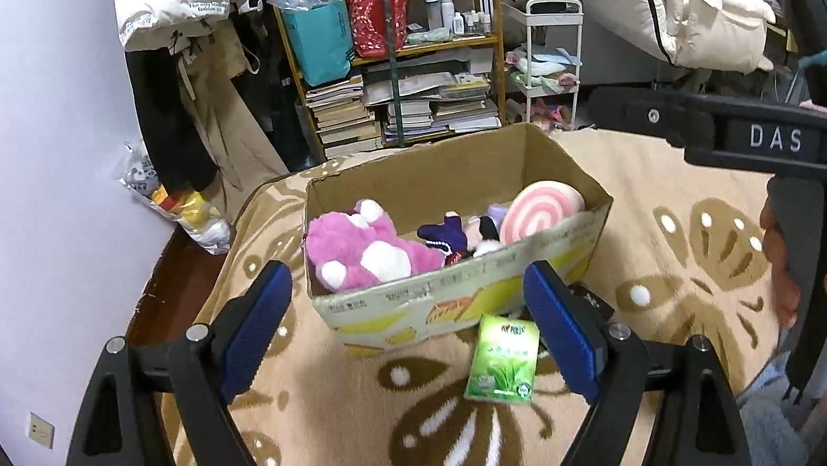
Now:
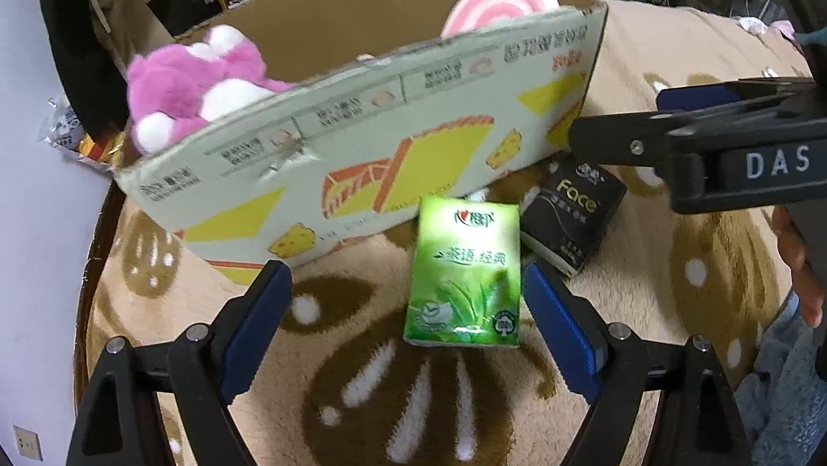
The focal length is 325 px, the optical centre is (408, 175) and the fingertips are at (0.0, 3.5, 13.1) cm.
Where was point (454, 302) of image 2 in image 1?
[496, 376]
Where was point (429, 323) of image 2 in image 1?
[481, 386]
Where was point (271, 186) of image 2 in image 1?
[403, 309]
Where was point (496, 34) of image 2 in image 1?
[537, 236]
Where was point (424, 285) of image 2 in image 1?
[480, 366]
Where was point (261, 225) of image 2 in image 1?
[387, 327]
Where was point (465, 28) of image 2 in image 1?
[518, 221]
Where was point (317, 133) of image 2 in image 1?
[437, 288]
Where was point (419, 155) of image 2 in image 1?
[485, 294]
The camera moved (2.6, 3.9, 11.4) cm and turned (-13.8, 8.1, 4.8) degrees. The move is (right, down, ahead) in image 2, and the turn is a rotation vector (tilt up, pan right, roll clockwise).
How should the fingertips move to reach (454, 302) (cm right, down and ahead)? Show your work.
In image 1: (496, 376)
Lens distortion: too large to triangulate
Estimated depth ~ 13.5 cm
Right of the camera ~ 2.0 cm
Down from the camera ~ 5.6 cm
Offset = (right, down, depth) - fingertips = (2.0, 5.6, 13.5) - (0.0, 3.5, 13.1) = (2.0, 2.1, 0.4) cm
Between the fingers? no
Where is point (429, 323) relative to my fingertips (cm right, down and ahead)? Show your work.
In image 1: (481, 386)
Lens distortion: too large to triangulate
Estimated depth ~ 13.1 cm
Right of the camera ~ 0.9 cm
Down from the camera ~ 6.4 cm
Offset = (right, down, depth) - fingertips = (0.9, 6.4, 13.1) - (0.0, 3.5, 13.1) = (0.9, 2.9, 0.0) cm
Between the fingers? no
